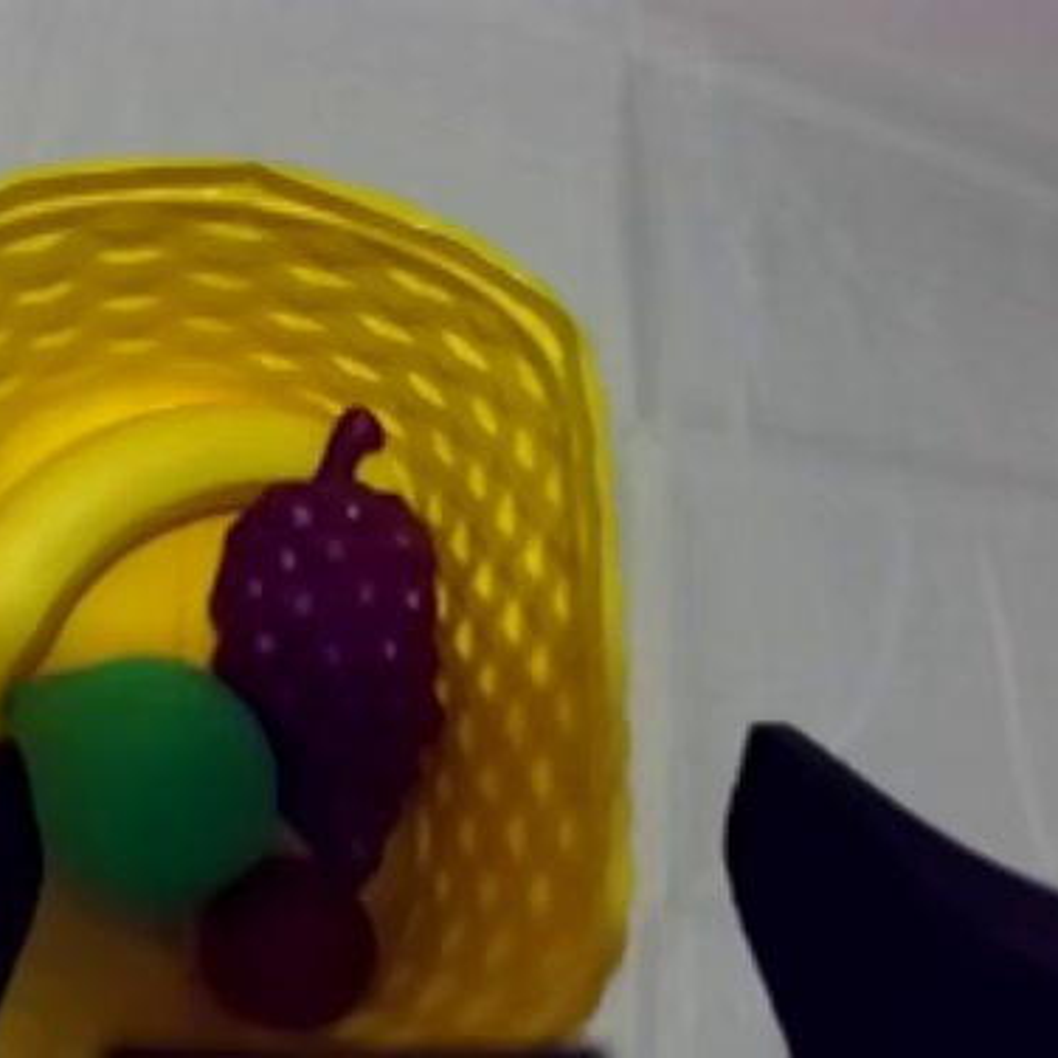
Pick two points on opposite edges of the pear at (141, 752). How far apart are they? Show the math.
Actual size ≈ 6.2 cm
Opposite edges: (109, 659), (194, 906)
Size in pixels = √((194 - 109)² + (906 - 659)²) = 261 px
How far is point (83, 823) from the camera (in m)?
0.234
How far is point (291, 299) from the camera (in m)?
0.290
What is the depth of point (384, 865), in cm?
30.3
